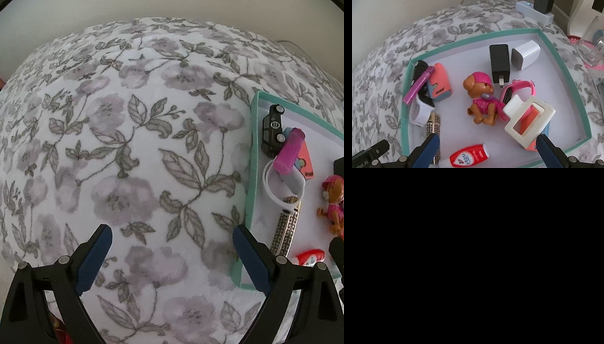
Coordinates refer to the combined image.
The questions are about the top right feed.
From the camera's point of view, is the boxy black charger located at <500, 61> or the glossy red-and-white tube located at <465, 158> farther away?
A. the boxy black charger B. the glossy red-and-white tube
A

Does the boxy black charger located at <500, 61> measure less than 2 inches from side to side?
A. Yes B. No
A

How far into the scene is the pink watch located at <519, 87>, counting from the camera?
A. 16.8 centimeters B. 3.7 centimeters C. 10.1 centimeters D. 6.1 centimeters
A

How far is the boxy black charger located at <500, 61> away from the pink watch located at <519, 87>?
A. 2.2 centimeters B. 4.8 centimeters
B

